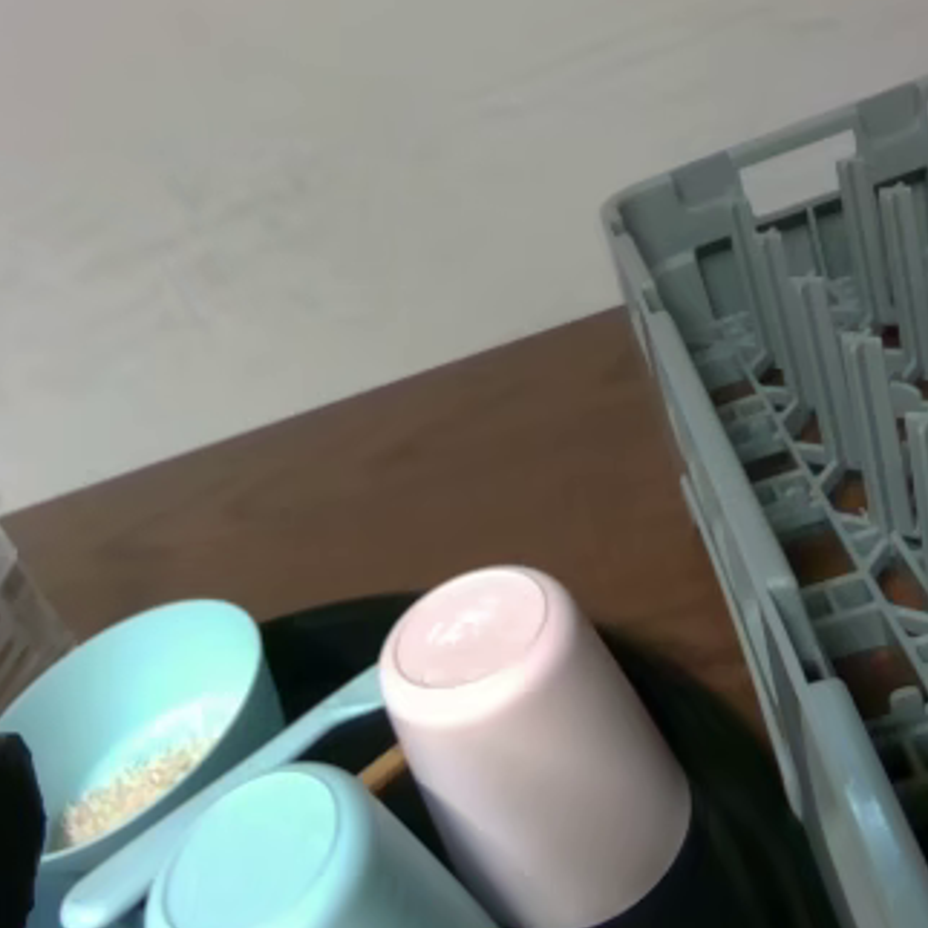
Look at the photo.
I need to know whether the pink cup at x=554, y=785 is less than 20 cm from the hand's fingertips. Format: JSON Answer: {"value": true}
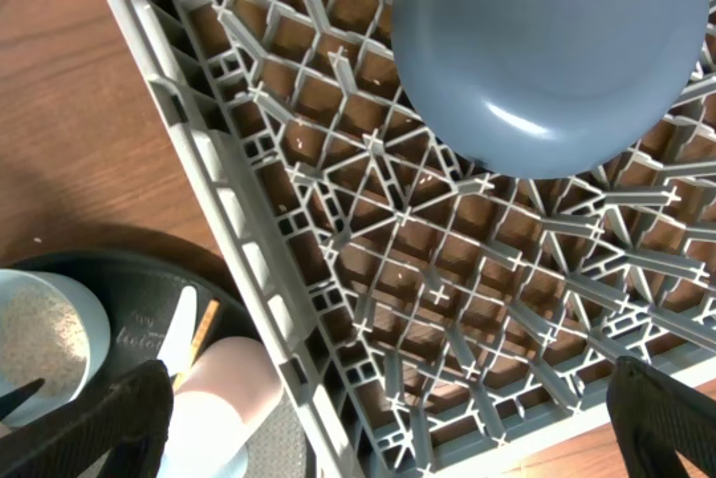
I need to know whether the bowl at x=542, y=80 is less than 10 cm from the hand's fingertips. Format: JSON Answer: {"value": false}
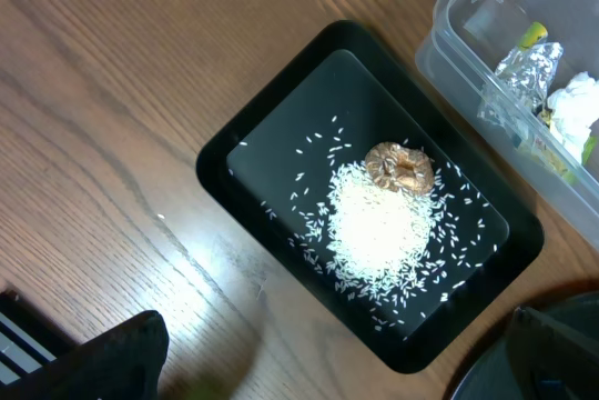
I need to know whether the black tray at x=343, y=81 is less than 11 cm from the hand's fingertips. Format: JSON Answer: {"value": false}
